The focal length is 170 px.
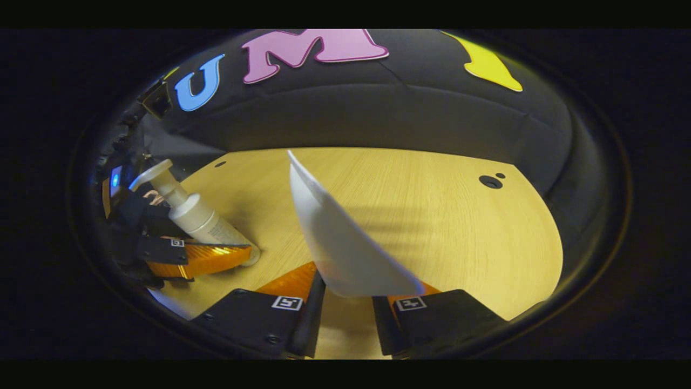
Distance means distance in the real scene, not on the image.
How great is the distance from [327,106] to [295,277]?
406 millimetres

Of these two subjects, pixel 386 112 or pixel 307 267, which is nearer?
pixel 307 267

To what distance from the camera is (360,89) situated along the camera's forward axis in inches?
10.42

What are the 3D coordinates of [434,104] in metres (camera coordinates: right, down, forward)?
(0.197, -0.260, 0.241)

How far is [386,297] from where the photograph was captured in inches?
3.35

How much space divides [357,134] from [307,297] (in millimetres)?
421

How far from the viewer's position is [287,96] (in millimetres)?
303

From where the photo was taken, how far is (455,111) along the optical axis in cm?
23.0

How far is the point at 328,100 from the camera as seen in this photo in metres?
0.31

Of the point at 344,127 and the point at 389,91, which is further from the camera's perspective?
the point at 344,127

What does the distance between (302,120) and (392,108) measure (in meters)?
0.24

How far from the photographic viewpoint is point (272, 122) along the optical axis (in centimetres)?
39.5

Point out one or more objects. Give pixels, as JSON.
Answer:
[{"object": "tube", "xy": [345, 243]}]

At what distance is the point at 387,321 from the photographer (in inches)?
2.42

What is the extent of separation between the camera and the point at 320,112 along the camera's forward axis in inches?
13.55

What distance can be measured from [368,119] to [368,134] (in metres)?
0.05

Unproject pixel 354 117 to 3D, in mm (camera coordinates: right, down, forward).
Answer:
(22, -250, 342)

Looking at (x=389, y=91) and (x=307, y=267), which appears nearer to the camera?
(x=307, y=267)
